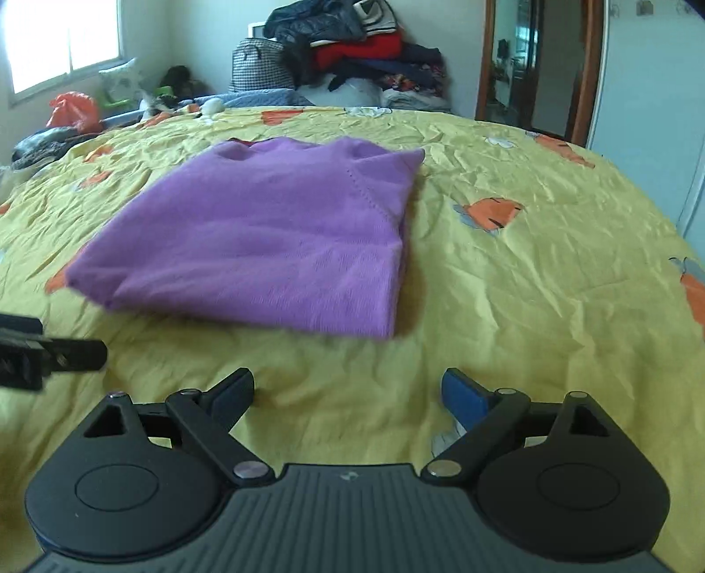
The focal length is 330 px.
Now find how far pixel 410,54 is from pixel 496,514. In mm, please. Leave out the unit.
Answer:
2222
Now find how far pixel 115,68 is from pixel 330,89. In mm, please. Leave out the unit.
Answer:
1675
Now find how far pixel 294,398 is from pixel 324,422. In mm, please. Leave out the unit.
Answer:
19
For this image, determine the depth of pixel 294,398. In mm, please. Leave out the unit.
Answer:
147
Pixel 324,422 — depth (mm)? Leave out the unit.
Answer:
139
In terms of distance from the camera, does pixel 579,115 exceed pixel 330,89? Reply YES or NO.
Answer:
NO.
